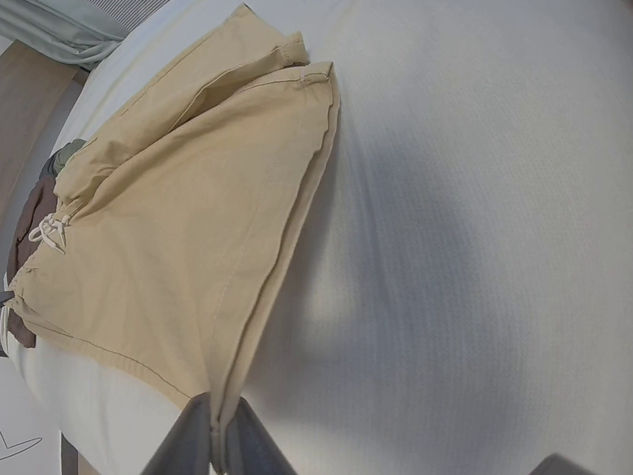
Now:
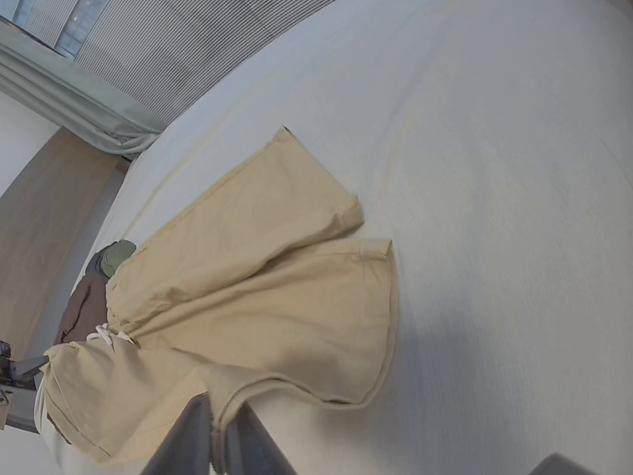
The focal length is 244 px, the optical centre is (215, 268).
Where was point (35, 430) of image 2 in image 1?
[2, 353]
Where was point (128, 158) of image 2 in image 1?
[87, 68]
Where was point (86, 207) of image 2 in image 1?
[42, 121]
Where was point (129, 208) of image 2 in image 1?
[85, 113]
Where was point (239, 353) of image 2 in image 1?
[175, 194]
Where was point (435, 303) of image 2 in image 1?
[380, 119]
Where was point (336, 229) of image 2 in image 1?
[277, 62]
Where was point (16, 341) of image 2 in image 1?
out of view
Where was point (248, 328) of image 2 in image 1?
[185, 169]
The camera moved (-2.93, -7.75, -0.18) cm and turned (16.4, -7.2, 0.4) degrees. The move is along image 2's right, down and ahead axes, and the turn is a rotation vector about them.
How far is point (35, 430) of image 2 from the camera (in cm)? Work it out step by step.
Match in image 1: (2, 353)
Lens distortion: too large to triangulate
Estimated depth ≈ 68.0 cm
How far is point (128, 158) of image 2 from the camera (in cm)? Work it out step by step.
Match in image 1: (87, 68)
Lens distortion: too large to triangulate
Estimated depth ≈ 132.3 cm
